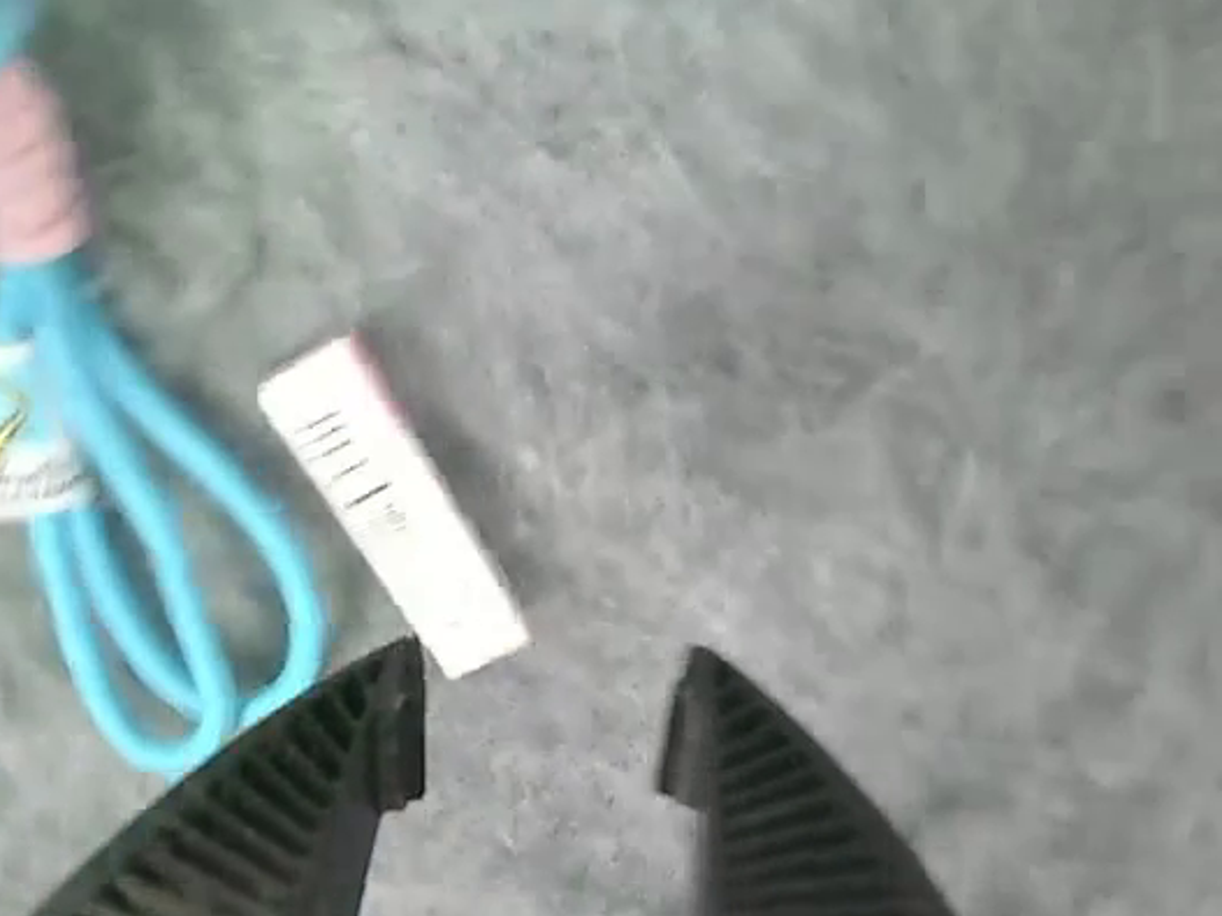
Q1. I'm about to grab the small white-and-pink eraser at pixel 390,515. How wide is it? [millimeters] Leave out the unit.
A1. 19

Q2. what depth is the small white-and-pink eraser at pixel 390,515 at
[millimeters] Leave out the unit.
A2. 181

